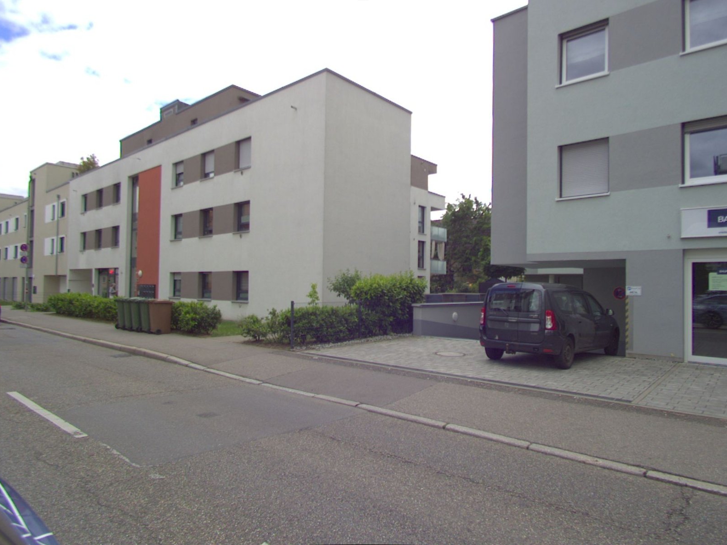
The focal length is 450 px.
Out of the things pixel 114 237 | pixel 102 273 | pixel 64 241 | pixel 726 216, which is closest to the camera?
pixel 726 216

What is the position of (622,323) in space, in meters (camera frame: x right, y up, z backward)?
(6.94, -1.33, -12.12)

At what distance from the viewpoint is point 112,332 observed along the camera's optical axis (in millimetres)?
15034

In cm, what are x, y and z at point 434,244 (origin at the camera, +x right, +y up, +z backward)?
(594, 225, -3774)

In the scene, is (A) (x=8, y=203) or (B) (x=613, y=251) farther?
(A) (x=8, y=203)

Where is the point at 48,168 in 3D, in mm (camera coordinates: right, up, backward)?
(-28256, 9084, -40885)

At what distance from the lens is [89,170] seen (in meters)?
34.6

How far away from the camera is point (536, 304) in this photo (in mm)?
8546

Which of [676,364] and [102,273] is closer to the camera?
[676,364]

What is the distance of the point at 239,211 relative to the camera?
68.3ft

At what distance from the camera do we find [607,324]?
10.5m

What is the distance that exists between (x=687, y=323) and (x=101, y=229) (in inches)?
1309

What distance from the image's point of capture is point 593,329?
1064 cm

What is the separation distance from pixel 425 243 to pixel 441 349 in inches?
1035

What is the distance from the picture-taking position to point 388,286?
13.6m

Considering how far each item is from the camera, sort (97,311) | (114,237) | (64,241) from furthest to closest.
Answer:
(64,241)
(114,237)
(97,311)

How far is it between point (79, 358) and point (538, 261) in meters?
11.1

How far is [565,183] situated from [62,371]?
11663mm

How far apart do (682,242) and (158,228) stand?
80.3 feet

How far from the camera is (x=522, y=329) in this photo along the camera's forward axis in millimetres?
8520

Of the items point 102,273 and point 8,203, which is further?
point 8,203

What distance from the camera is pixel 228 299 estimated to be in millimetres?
20723

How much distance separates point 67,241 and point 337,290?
3167 cm
